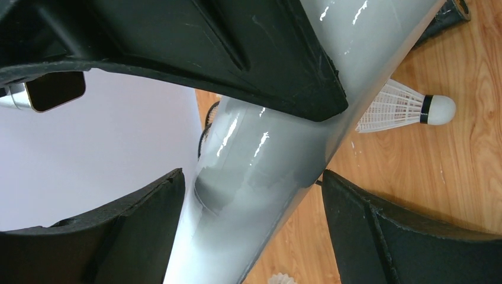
Operator: Tap the tube on its side farthest from the shuttlecock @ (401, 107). Does it scoot left or right as the camera sees it?
Robot: right
Operator: I want to add a text label beside the shuttlecock on its side away from the gripper. Should it go to the right or left of the shuttlecock?
Robot: right
Operator: Trimming the picture strip by strip from its bottom, does the tube survive longer than the shuttlecock?
Robot: no
Operator: In a y-up frame laid over the photo, is the y component of the offset vector from the tube toward the shuttlecock positive or negative?
Robot: positive
